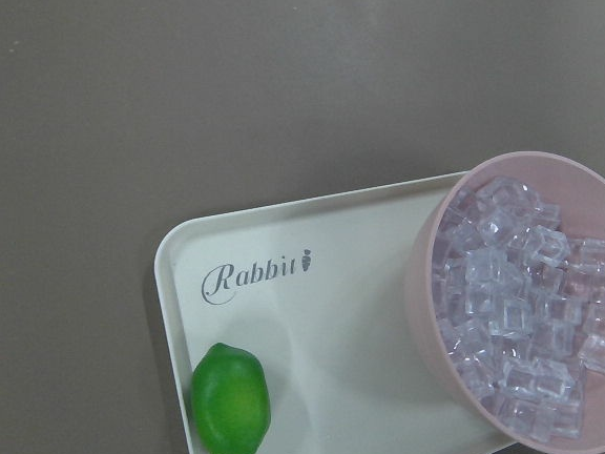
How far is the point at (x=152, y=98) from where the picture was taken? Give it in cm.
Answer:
It's roughly 37.6 cm from the lens.
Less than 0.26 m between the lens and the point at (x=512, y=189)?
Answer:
No.
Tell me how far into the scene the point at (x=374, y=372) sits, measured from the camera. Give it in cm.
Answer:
About 37.2 cm.
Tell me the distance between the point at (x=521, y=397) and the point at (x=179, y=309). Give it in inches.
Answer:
Just about 9.5 in.
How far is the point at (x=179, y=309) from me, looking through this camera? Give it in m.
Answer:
Approximately 0.341 m.
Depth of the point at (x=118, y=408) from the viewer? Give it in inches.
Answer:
12.5 in from the camera.
